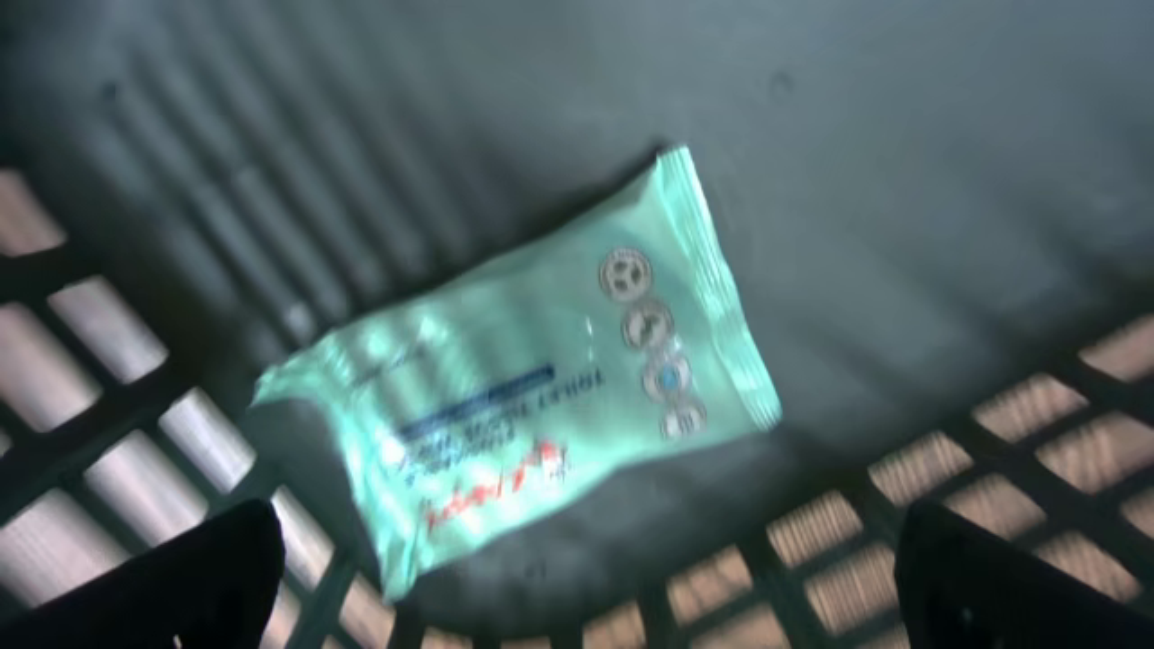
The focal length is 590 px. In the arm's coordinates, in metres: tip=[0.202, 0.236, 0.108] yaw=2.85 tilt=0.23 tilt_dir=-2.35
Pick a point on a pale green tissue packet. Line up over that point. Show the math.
Pale green tissue packet: pixel (570, 368)
Spot straight below the gripper: (549, 387)
Error right in the image ≈ 0.006 m
Error up in the image ≈ 0.005 m
Image right, in the arm's axes = (cos(yaw), sin(yaw)) = (cos(2.85), sin(2.85)) = (-0.958, 0.287)
Image up, in the arm's axes = (-sin(yaw), cos(yaw)) = (-0.287, -0.958)
Move = error right × image right + error up × image up = 0.006 × (-0.958, 0.287) + 0.005 × (-0.287, -0.958) = (-0.007, -0.003) m
New position = tip + move = (0.202, 0.236) + (-0.007, -0.003) = (0.195, 0.233) m
Length of the move = √((-0.007)² + (-0.003)²) = 0.008 m
Lined up to begin with (within 0.02 m)? 0.008 < 0.02, so yes
